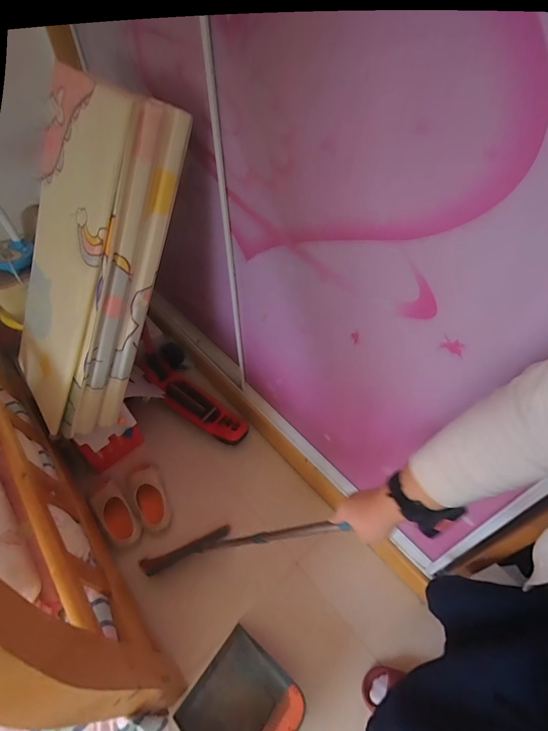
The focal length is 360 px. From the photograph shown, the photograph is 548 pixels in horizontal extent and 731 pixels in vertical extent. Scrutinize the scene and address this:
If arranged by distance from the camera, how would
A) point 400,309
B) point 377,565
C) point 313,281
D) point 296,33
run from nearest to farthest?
point 296,33
point 400,309
point 313,281
point 377,565

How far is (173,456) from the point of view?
1.33m

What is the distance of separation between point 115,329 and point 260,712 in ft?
3.38

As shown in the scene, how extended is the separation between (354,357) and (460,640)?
55.7cm

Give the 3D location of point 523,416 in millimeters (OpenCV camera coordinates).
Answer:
(244, 50, 352)

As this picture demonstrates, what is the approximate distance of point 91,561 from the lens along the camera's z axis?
34.09 inches

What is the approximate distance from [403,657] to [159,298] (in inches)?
64.89

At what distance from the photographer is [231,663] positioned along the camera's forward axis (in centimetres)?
98.4

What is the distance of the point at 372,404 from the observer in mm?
839

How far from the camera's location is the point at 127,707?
0.64m

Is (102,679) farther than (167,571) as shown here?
No

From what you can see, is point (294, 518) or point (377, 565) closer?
point (377, 565)

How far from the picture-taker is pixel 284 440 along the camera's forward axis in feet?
4.32

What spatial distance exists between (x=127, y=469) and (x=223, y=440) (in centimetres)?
35.4

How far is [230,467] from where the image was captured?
133.6cm

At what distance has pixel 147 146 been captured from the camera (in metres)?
0.76

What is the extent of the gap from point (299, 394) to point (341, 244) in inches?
21.99

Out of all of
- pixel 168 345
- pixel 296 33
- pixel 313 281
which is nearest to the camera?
pixel 296 33

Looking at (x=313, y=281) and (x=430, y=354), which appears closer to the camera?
(x=430, y=354)

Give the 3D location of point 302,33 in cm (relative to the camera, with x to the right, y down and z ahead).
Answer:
(3.6, -43.0, 46.4)

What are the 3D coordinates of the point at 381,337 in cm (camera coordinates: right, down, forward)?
(21.0, -5.5, 70.4)

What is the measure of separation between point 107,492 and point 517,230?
4.320 ft

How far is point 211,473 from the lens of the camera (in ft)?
4.29
